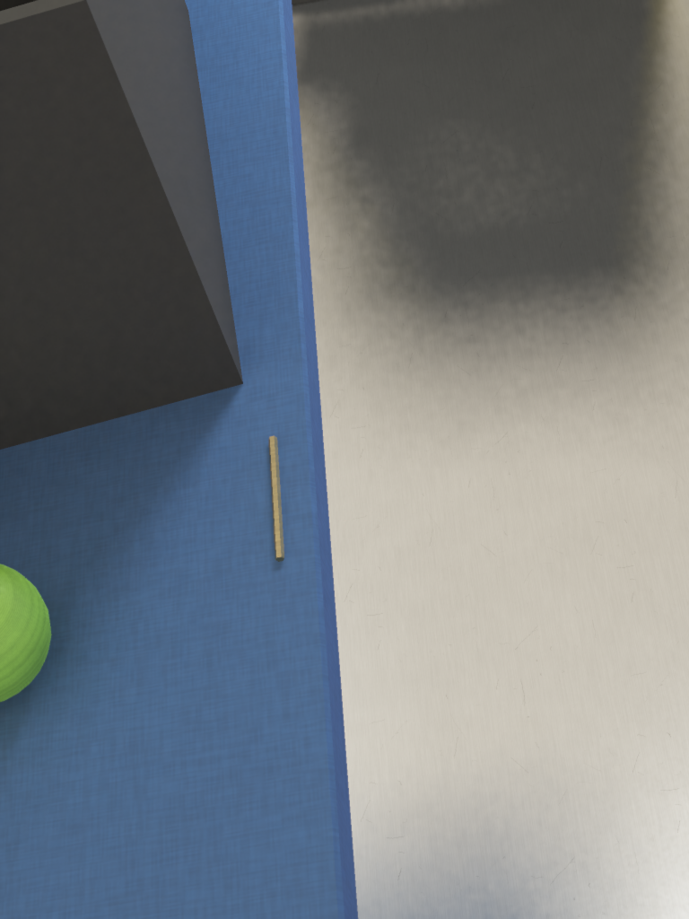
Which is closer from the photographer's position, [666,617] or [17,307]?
[17,307]

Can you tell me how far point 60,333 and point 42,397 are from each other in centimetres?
4.1

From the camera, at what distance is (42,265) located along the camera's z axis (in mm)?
804

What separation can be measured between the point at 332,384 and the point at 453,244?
24.2 cm

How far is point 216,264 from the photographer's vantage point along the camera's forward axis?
89.3cm

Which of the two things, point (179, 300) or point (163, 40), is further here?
point (163, 40)

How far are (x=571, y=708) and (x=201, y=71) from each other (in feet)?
3.027

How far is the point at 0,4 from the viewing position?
1.043m

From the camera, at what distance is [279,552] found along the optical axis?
80.0cm

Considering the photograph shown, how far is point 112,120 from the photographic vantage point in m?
0.753

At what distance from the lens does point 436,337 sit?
7.006 feet

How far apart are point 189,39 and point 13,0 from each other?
0.100 m

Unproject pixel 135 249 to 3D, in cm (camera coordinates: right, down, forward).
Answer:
(-8.9, -9.0, 80.5)

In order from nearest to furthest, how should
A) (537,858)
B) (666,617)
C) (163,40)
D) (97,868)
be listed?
(97,868) → (163,40) → (537,858) → (666,617)

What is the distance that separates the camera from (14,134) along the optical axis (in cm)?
75.2

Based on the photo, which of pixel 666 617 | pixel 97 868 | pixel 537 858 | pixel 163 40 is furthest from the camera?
pixel 666 617

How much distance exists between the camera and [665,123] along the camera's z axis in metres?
2.275

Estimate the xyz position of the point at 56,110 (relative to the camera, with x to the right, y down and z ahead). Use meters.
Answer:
(-0.114, -0.138, 0.746)

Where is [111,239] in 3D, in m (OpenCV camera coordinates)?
(-0.099, -0.093, 0.799)

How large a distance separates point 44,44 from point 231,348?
0.619 ft

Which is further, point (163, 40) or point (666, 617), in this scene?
point (666, 617)

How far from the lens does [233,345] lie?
876 millimetres

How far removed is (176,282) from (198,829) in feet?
0.789
